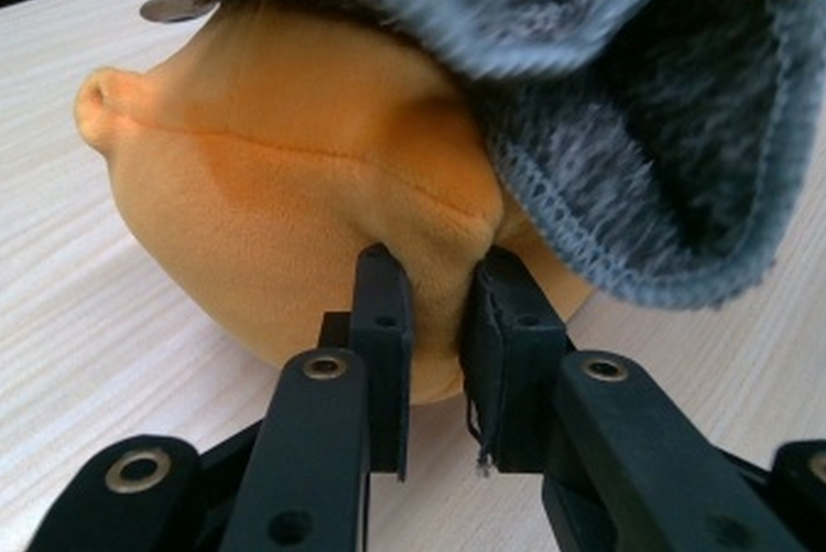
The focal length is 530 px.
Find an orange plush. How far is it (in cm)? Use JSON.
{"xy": [290, 143], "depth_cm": 9.4}
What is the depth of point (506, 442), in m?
0.081
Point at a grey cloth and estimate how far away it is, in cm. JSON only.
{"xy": [640, 69], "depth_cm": 9.8}
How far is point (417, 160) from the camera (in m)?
0.088
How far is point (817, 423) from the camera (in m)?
0.163
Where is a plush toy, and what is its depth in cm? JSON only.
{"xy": [444, 111], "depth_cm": 9.0}
